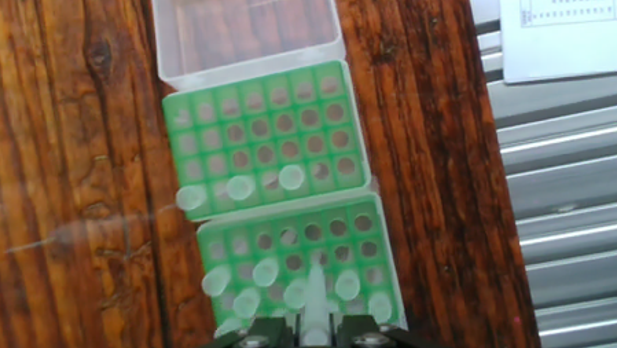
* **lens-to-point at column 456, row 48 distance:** 510 mm
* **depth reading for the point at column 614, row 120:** 502 mm
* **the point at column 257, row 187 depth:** 402 mm
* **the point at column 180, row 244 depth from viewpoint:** 564 mm
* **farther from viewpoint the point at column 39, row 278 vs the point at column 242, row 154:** the point at column 39, row 278
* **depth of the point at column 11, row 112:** 569 mm
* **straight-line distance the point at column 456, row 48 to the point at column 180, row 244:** 296 mm
